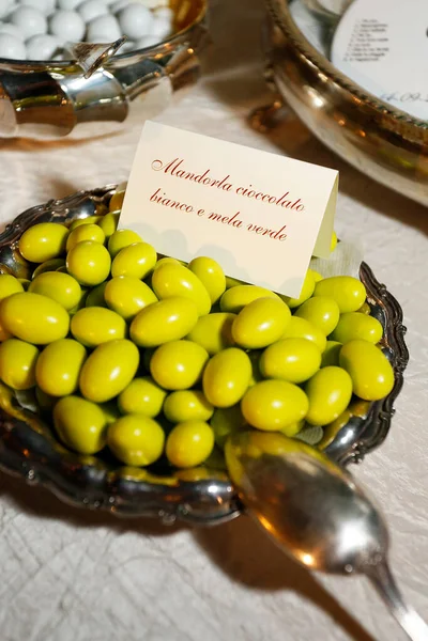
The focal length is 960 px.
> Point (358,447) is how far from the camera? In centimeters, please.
34.7
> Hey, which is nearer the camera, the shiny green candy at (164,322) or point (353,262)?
shiny green candy at (164,322)
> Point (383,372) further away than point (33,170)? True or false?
False.
